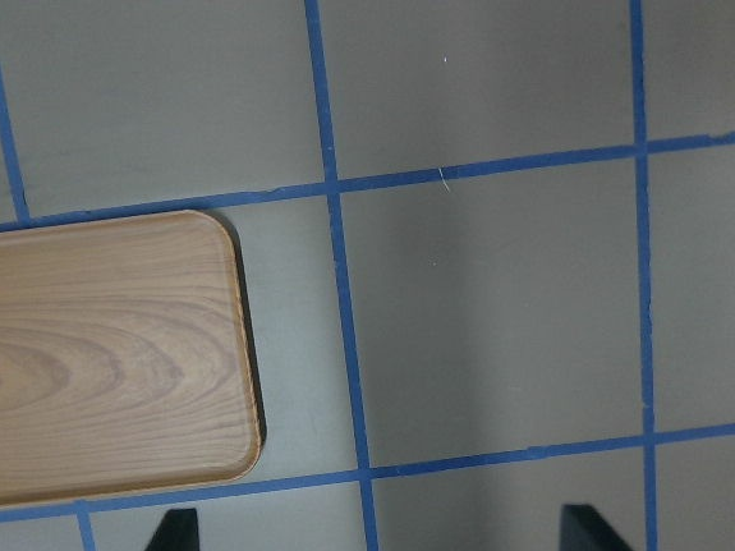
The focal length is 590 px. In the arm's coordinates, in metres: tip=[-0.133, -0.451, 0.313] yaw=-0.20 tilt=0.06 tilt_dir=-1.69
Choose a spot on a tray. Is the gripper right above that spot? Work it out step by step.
Tray: pixel (83, 352)
Where the gripper would land: (343, 316)
Error right in the picture: about -0.210 m
Error up in the picture: about -0.026 m
Picture right, in the arm's axes = (cos(yaw), sin(yaw)) = (cos(-0.20), sin(-0.20)) = (0.980, -0.199)
Picture up, in the arm's axes = (-sin(yaw), cos(yaw)) = (0.199, 0.980)
Move = error right * picture right + error up * picture up = -0.210 * (0.980, -0.199) + (-0.026) * (0.199, 0.980) = (-0.211, 0.016) m
Goal = tip + move = (-0.133, -0.451) + (-0.211, 0.016) = (-0.344, -0.435) m
Length of the move = sqrt((-0.211)^2 + 0.016^2) = 0.212 m
Lined up (within 0.02 m)? 0.212 >= 0.02, so no
